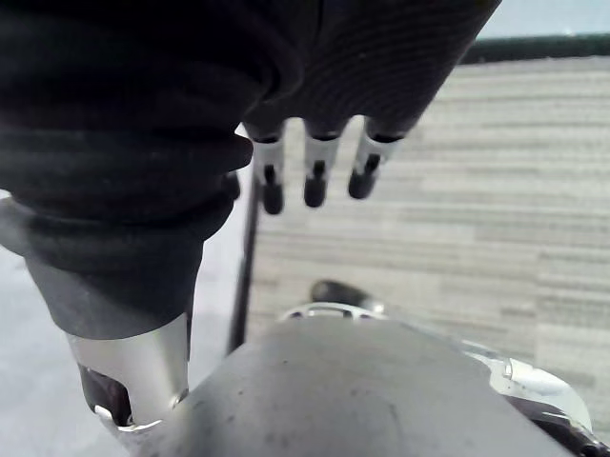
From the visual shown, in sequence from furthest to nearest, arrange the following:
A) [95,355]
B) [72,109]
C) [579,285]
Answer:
1. [579,285]
2. [95,355]
3. [72,109]

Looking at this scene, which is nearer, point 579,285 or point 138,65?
point 138,65

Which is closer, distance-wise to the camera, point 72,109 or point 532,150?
point 72,109

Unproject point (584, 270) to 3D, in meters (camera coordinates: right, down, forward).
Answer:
(0.531, 0.059, 0.528)

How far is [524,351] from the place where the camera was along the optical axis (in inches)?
20.79

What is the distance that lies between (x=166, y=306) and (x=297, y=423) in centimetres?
4.8

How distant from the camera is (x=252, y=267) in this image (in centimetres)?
70.0

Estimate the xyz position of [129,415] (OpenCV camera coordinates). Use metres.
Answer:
(-0.056, 0.059, 0.096)

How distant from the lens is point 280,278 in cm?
67.8

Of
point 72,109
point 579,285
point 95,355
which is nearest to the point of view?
point 72,109

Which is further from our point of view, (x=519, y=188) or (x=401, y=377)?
(x=519, y=188)

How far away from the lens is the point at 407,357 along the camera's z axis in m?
0.100

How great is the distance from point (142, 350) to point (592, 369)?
2.389 feet

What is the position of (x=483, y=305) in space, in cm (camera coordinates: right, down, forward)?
(36.1, 12.8, 56.0)

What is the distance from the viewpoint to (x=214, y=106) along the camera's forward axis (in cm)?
4.6

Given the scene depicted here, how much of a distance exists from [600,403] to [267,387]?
0.717m

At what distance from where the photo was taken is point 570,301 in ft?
1.723

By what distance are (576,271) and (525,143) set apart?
0.271 metres

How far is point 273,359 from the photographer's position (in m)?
0.082

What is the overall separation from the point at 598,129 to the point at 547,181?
0.489 feet

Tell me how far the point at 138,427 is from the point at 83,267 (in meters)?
0.076

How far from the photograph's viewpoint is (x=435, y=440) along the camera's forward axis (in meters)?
0.080

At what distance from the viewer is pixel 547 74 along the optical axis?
60.7cm
